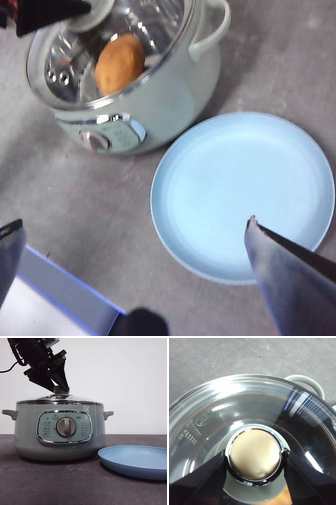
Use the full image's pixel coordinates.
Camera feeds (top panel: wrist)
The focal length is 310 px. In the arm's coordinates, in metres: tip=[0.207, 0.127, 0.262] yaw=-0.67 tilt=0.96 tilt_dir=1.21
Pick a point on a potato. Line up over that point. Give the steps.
Potato: pixel (120, 65)
Spot straight below the gripper: (229, 303)
Offset right in the image ~ -0.083 m
Offset up in the image ~ 0.277 m
Image right, in the arm's axes = (cos(yaw), sin(yaw)) = (cos(-0.67), sin(-0.67)) = (0.784, -0.621)
Image up, in the arm's axes = (-sin(yaw), cos(yaw)) = (0.621, 0.784)
Move = offset right * image right + offset up * image up = -0.083 * (0.784, -0.621) + 0.277 * (0.621, 0.784) = (0.107, 0.269) m
Target = tip + move = (0.207, 0.127) + (0.107, 0.269) = (0.314, 0.396) m
Distance to move = sqrt(0.107**2 + 0.269**2) = 0.289 m
Lined up already (within 0.02 m)? 0.289 >= 0.02, so no
